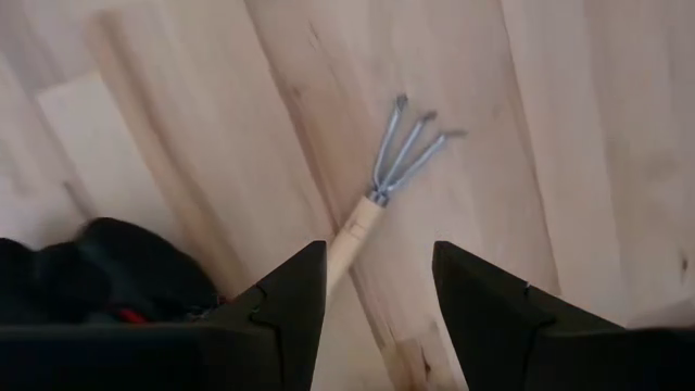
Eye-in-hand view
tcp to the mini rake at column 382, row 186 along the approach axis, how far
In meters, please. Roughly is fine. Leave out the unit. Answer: 0.11
